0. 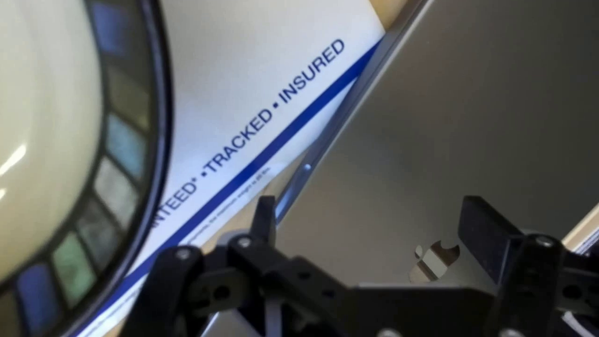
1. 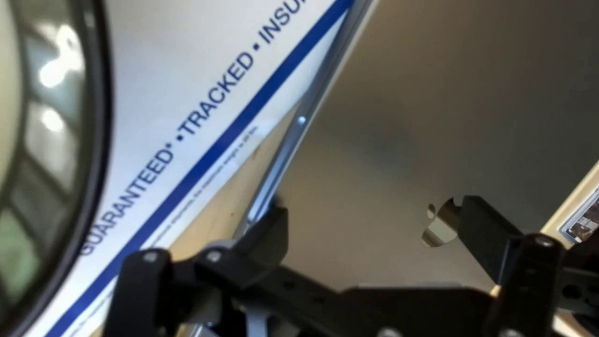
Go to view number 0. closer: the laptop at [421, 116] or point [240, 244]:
Point [240, 244].
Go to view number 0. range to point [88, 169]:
12 centimeters.
